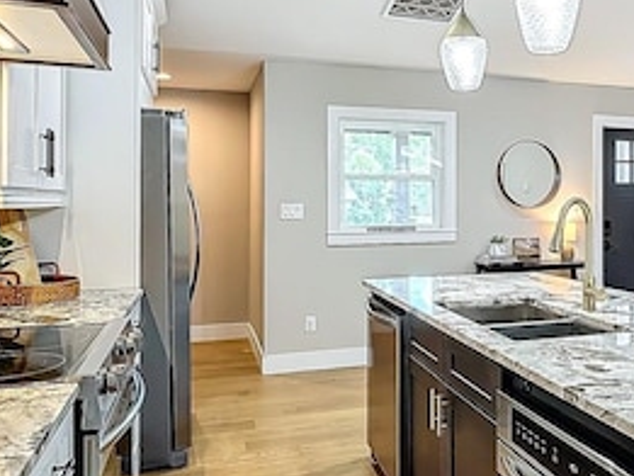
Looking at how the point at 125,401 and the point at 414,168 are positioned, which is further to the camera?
the point at 414,168

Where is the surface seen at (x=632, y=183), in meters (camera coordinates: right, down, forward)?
(3.01, -0.52, 5.96)

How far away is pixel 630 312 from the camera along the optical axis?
228cm

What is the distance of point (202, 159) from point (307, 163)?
1.56 metres

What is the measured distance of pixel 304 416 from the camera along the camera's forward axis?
4.18 meters

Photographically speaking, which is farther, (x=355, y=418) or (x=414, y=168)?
(x=414, y=168)

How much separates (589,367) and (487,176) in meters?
4.22

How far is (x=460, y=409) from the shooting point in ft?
6.96

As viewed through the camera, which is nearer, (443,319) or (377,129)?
(443,319)

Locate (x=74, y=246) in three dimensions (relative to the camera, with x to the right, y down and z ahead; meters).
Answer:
(-1.08, 0.03, 3.39)

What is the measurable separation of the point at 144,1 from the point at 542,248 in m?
3.71

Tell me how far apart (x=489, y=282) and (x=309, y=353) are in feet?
8.18

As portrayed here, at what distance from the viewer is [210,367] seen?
5.53 m

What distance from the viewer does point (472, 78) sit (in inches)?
106

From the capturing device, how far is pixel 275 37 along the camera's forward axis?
488 centimetres

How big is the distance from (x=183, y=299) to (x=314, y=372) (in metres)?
1.85

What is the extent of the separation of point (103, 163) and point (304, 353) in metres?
2.43

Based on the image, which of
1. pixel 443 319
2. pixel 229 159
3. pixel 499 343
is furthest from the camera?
pixel 229 159

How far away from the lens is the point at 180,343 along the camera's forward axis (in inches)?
141

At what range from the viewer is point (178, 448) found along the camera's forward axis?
355cm

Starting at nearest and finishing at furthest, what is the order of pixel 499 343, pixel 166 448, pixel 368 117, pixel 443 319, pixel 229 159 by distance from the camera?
1. pixel 499 343
2. pixel 443 319
3. pixel 166 448
4. pixel 368 117
5. pixel 229 159

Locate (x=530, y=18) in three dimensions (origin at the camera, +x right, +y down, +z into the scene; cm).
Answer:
(72, -74, 214)

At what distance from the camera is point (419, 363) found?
2.53m
